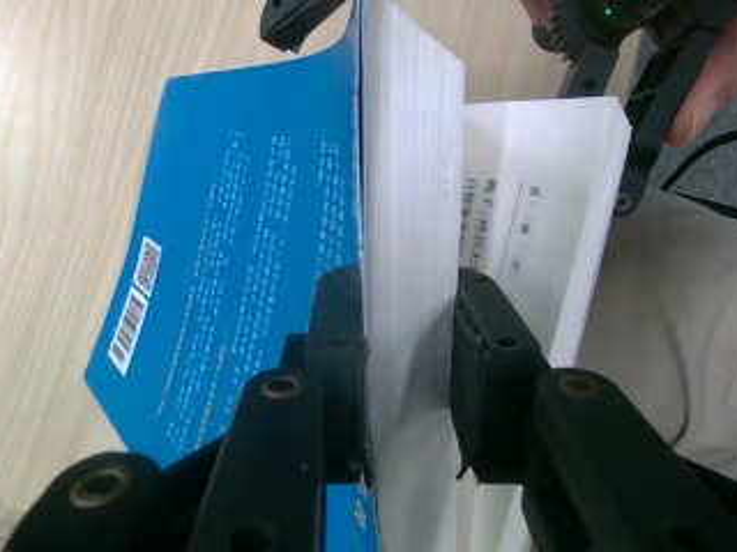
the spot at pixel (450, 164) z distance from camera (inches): 3.7
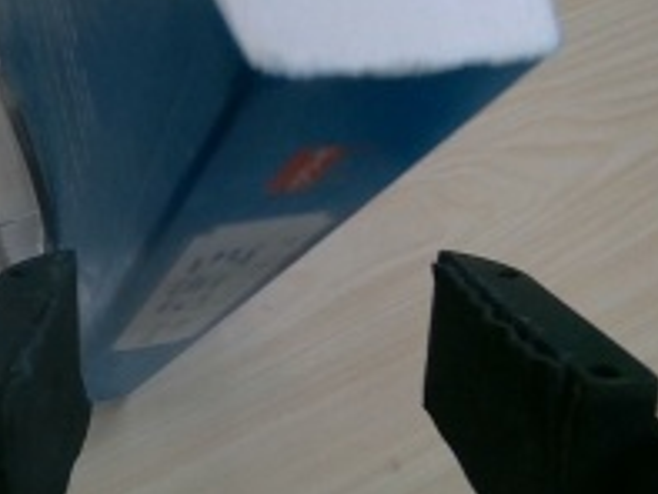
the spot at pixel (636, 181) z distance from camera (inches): 16.8
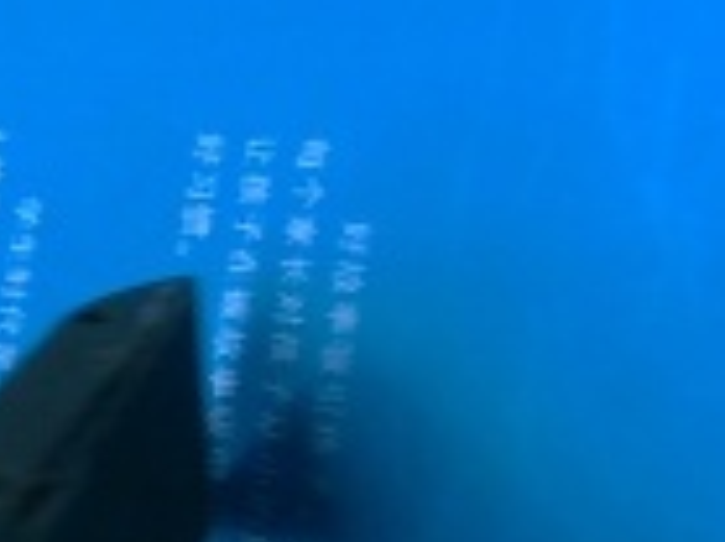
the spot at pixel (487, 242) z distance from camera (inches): 3.5
